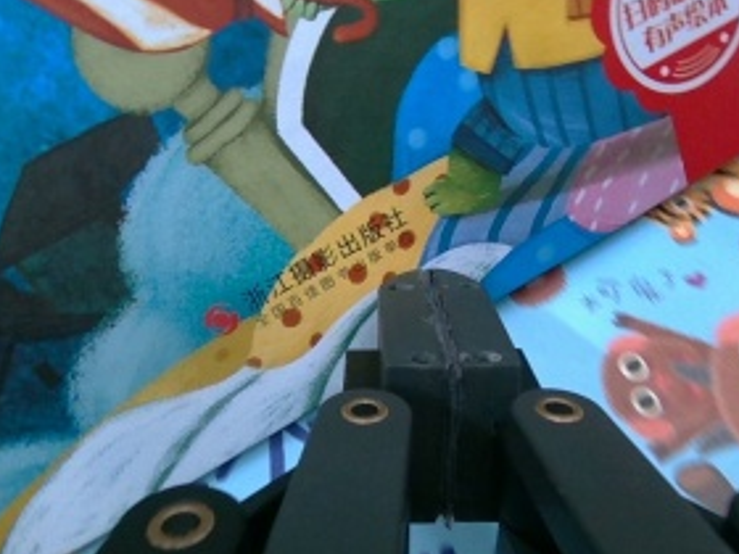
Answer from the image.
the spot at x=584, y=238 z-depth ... 11.5 cm.
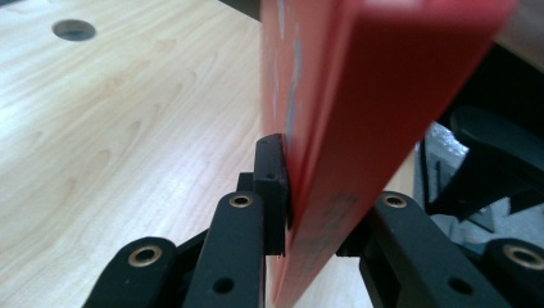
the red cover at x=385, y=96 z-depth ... 4.2 cm.
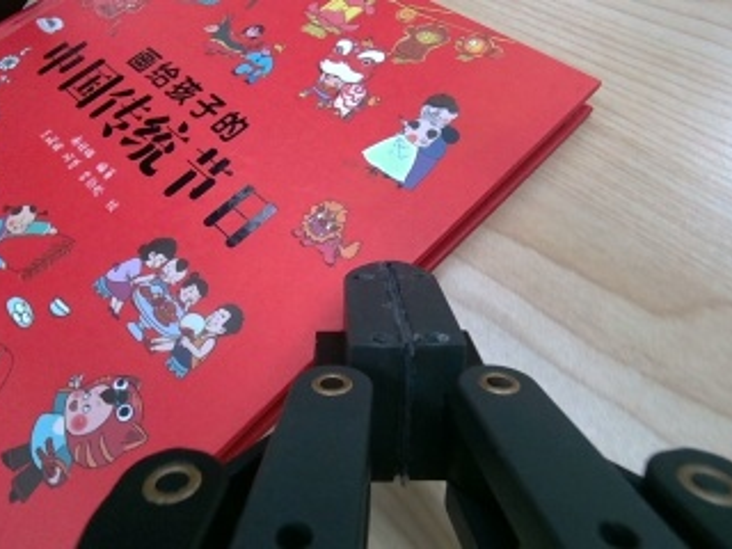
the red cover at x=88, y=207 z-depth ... 12.6 cm.
